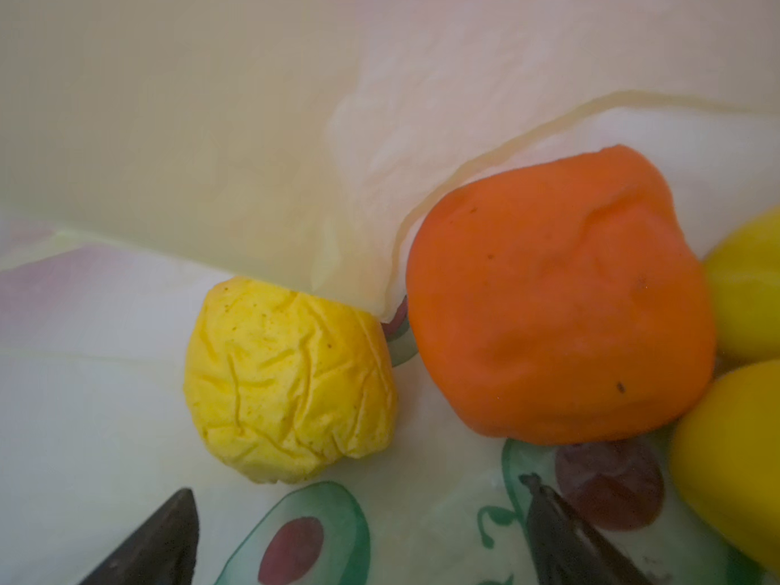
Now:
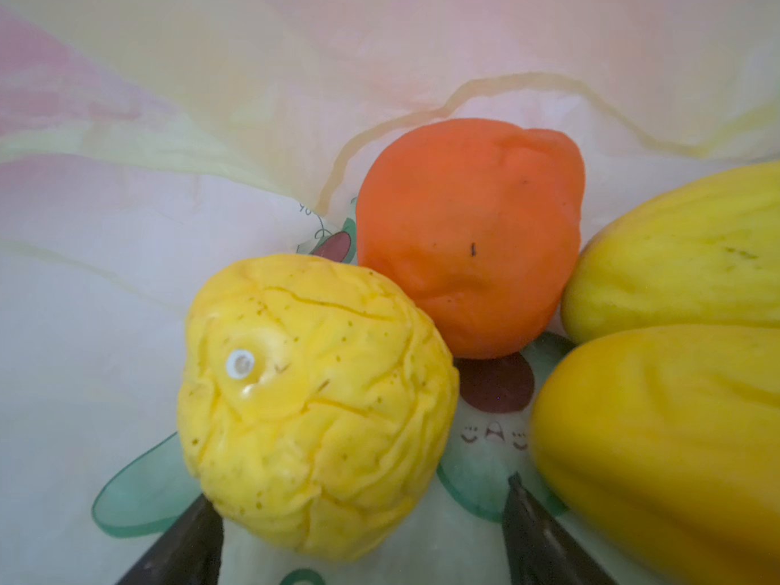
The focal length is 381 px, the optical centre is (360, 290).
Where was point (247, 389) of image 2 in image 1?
moved
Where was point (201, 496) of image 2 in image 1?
moved
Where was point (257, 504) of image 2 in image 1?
moved
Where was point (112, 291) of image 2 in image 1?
hidden
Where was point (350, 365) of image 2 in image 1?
moved
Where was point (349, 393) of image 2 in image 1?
moved
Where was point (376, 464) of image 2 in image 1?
moved
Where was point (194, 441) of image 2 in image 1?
moved
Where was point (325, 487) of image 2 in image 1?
moved
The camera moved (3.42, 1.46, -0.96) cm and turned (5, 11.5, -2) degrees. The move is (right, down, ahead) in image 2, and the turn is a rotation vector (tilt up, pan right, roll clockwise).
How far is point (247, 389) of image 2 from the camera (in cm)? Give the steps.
In image 1: it moved, so can't triangulate
Estimated depth ≈ 7.5 cm
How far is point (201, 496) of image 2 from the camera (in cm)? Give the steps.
In image 1: it moved, so can't triangulate
Estimated depth ≈ 8.6 cm
